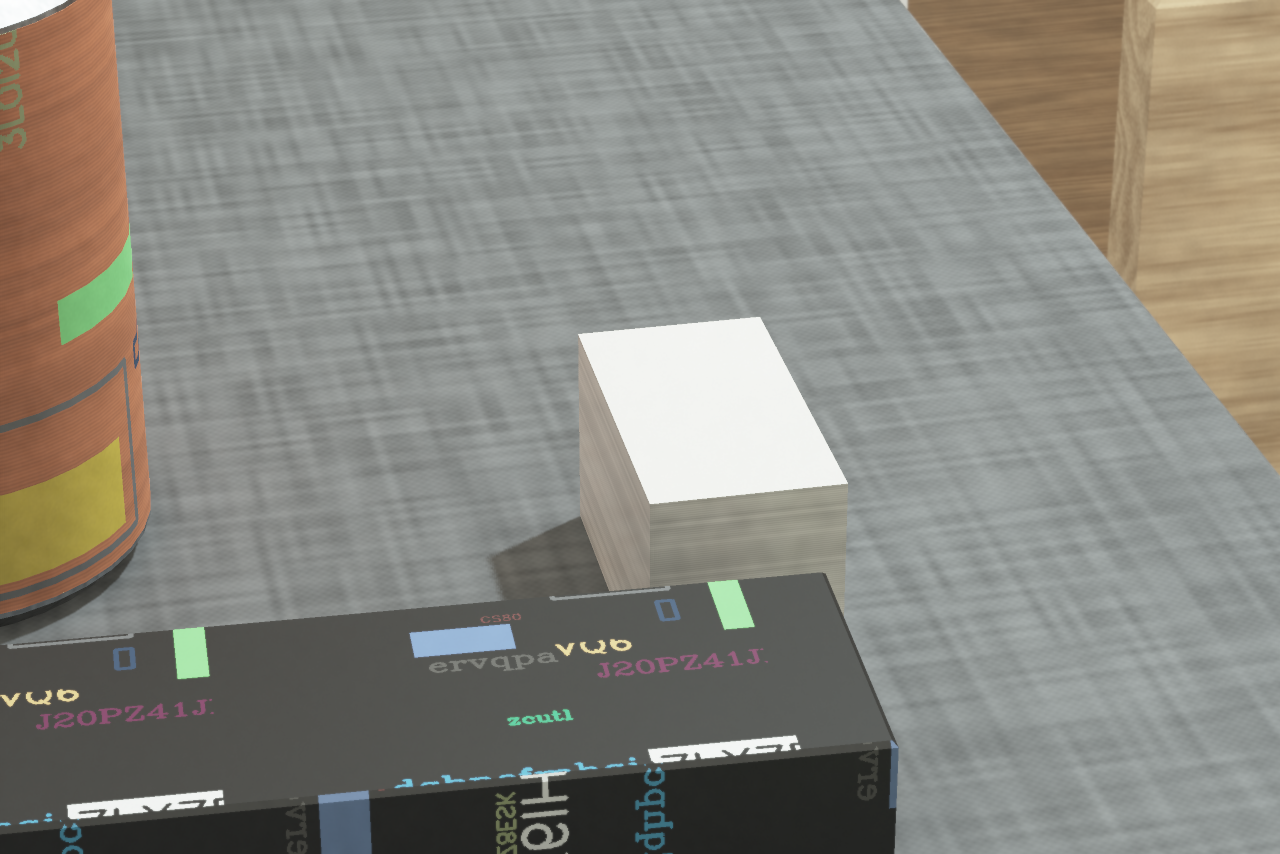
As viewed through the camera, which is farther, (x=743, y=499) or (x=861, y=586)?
(x=861, y=586)

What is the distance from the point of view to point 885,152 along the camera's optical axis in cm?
75.2

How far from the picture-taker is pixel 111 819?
469mm

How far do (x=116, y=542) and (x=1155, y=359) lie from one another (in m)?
0.204

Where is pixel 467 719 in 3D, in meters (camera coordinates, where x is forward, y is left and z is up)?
(0.490, 0.024, -0.041)

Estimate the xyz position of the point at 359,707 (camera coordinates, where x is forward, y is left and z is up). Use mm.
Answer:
(493, 39, -39)

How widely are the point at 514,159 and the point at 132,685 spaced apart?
0.892 feet

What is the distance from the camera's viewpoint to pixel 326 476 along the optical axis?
62.7 centimetres

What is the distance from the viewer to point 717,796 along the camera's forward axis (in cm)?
48.4

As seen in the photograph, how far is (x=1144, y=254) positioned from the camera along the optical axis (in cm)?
200.1

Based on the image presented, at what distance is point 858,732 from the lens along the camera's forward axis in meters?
0.487

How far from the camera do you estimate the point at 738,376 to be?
0.584 metres

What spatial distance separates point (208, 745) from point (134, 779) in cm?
1.2

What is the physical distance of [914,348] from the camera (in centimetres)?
67.1

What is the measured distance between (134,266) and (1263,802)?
0.273 metres

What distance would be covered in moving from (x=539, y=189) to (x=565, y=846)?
0.274 m

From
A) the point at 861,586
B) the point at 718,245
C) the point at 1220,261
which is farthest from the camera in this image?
the point at 1220,261

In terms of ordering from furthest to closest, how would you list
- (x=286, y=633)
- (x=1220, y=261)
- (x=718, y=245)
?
(x=1220, y=261) > (x=718, y=245) > (x=286, y=633)

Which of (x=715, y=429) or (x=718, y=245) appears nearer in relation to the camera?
(x=715, y=429)

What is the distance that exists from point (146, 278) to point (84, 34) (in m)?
0.152

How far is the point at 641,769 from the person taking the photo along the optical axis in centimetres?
48.0

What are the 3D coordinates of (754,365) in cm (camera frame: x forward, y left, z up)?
(58.7, -1.9, 1.0)
